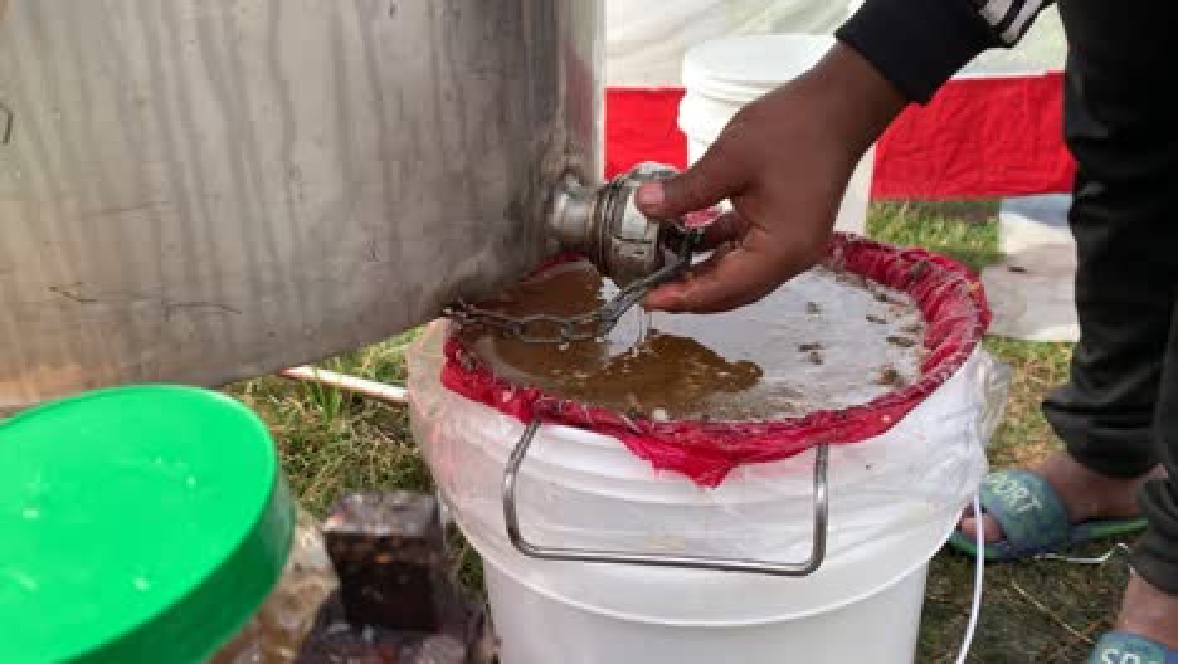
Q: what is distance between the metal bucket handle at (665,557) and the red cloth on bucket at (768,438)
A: 9.9 centimetres
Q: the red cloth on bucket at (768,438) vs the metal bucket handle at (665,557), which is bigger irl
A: The red cloth on bucket
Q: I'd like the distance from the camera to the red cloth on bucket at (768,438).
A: 105.4 centimetres
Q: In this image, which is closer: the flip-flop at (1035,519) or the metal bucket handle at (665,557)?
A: The metal bucket handle
